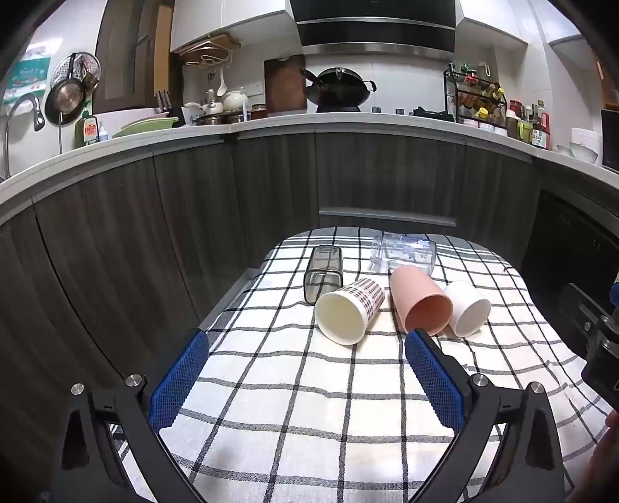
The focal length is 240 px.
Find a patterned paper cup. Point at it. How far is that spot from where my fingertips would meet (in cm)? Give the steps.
Where the fingertips would meet: at (305, 325), depth: about 13.1 cm
Patterned paper cup: at (344, 311), depth: about 27.6 cm
Forward = object depth - fingertip depth = 27.6 - 13.1 = 14.5 cm
Right of the fingertips: about 4.6 cm
Down from the fingertips: about 2.2 cm
Distance = sqrt(forward^2 + right^2 + down^2) = sqrt(14.5^2 + 4.6^2 + 2.2^2) = 15.4 cm
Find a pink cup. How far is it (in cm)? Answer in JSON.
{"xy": [424, 294], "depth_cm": 26.5}
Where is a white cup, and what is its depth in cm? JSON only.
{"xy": [471, 308], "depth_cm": 25.4}
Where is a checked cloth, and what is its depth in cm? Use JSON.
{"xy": [286, 414], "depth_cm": 20.7}
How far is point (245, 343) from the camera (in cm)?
29.7
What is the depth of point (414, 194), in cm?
83.3
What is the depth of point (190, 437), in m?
0.171
